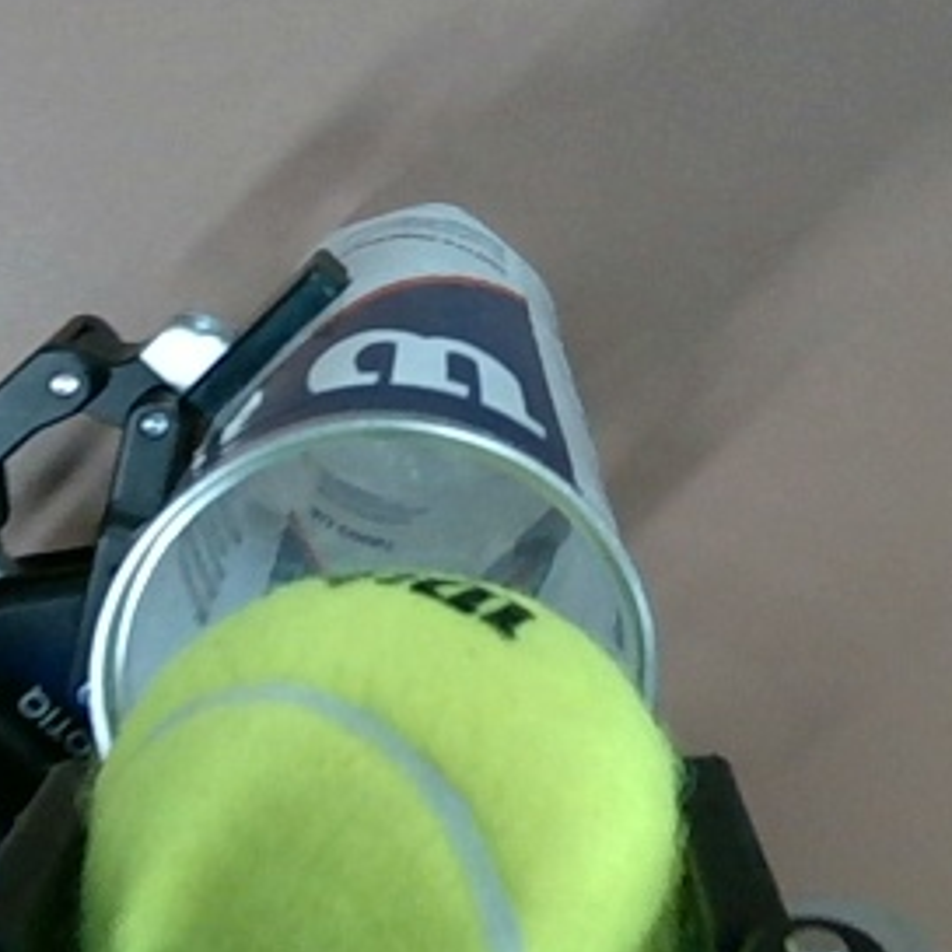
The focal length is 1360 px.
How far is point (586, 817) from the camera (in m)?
0.129
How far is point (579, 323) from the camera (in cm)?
38.4
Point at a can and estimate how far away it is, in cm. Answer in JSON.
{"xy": [414, 439], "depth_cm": 18.1}
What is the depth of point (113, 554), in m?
0.270
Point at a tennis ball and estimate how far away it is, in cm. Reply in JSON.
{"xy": [383, 866], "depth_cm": 12.0}
